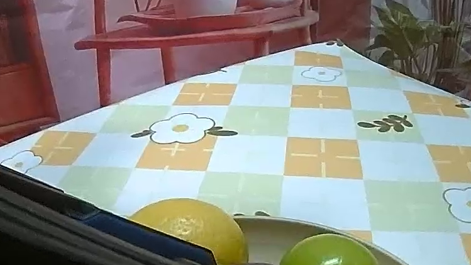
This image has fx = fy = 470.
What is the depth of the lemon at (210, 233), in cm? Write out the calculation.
Real size ~ 4.6 cm
Endpoints: (155, 202), (247, 254)
Size in the image = sqrt((247 - 155)**2 + (254 - 202)**2) = 106 px
Depth = focal length * real size / size in the image = 470 * 4.6 / 106 = 20.4 cm
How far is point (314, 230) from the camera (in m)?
0.232
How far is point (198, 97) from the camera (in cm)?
44.4
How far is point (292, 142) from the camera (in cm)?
36.1
